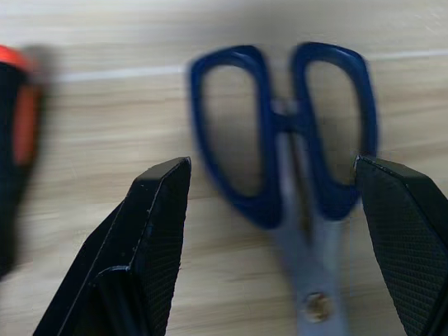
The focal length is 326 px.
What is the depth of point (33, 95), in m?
0.14
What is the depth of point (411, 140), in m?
0.16
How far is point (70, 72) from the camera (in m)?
0.15
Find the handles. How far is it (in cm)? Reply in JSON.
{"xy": [281, 134], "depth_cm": 14.5}
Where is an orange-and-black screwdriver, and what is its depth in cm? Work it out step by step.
Pixel: (0, 171)
Edges: (11, 48), (11, 269)
Apparent size = 269 − 48 = 221 px
Real size ≈ 8.9 cm
Depth = focal length × real size ÷ apparent size = 326 × 8.9 ÷ 221 = 13.1 cm
